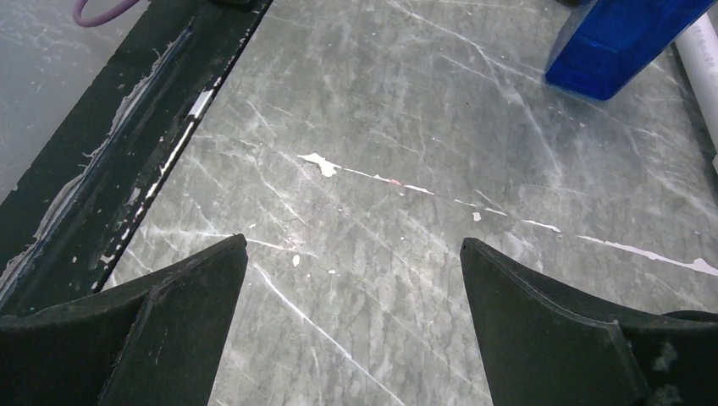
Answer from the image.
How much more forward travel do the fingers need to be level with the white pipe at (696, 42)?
0.22 meters from the fingertips.
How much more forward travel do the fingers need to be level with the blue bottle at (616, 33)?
0.18 meters from the fingertips.
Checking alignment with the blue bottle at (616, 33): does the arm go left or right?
The answer is right.
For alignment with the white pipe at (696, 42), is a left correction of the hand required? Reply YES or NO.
NO
